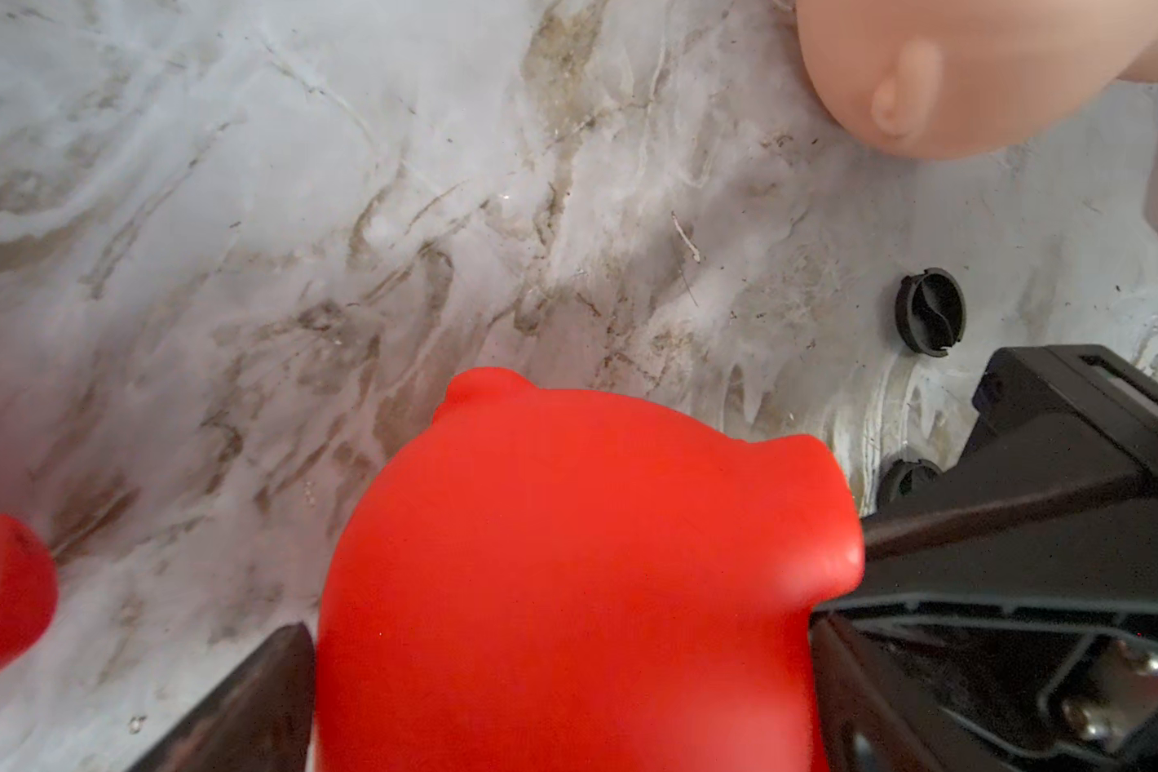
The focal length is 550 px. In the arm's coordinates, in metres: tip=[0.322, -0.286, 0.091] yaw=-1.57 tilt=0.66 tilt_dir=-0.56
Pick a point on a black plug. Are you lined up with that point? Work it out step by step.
Black plug: at (930, 309)
Where the gripper would land if lowered vertically: (569, 650)
Gap right in the image ≈ 0.193 m
Gap up in the image ≈ 0.071 m
Image right, in the arm's axes = (cos(yaw), sin(yaw)) = (cos(-1.57), sin(-1.57)) = (0.001, -1.000)
Image up, in the arm's axes = (-sin(yaw), cos(yaw)) = (1.000, 0.001)
Move = gap right * image right + gap up * image up = 0.193 * (0.001, -1.000) + 0.071 * (1.000, 0.001) = (0.071, -0.193) m
New position = tip + move = (0.322, -0.286) + (0.071, -0.193) = (0.393, -0.479) m
Distance to move = sqrt(0.071^2 + (-0.193)^2) = 0.206 m
Lined up (within 0.02 m)? 0.206 >= 0.02, so no
